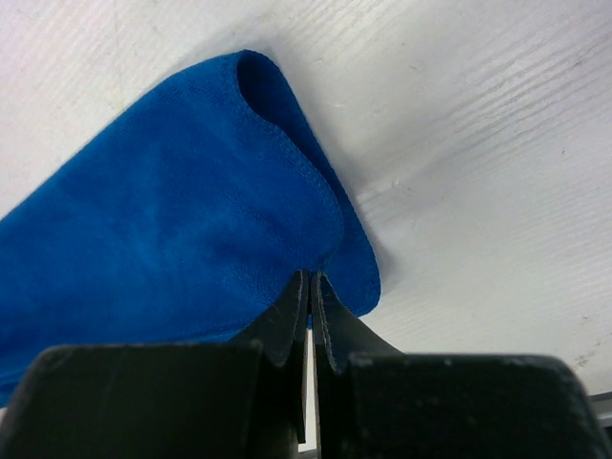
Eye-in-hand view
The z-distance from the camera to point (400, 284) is 0.205 m.
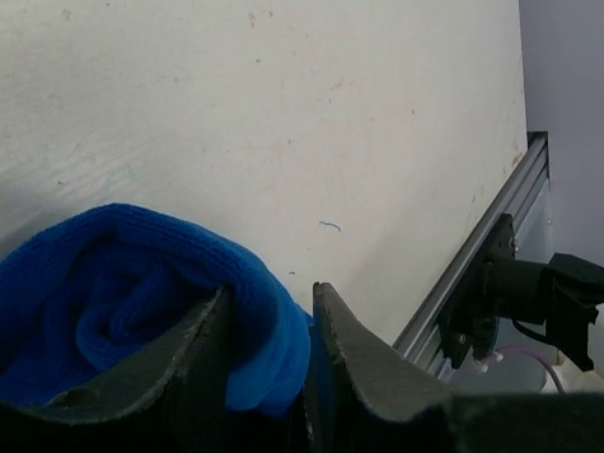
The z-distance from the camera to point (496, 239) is 0.554 m.
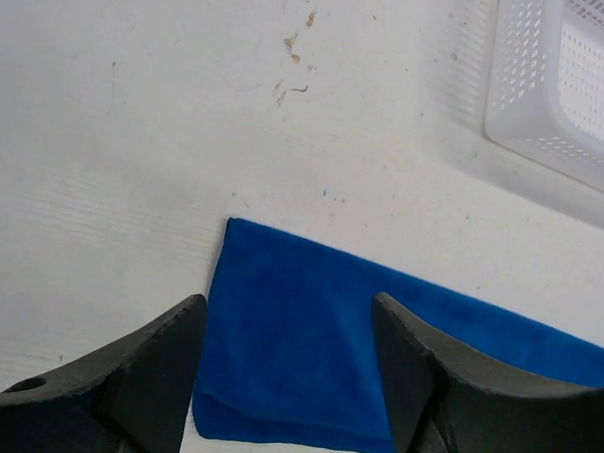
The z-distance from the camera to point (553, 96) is 0.300 m.
